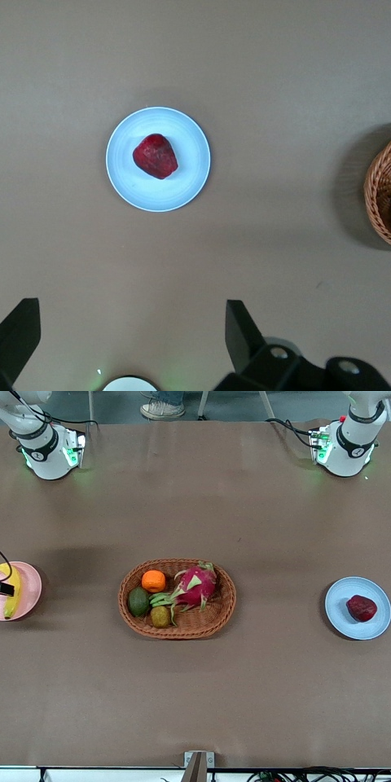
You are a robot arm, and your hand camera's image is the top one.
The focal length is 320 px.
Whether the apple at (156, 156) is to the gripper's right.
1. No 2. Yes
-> 2
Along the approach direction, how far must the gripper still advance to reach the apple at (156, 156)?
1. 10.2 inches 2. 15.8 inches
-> 2
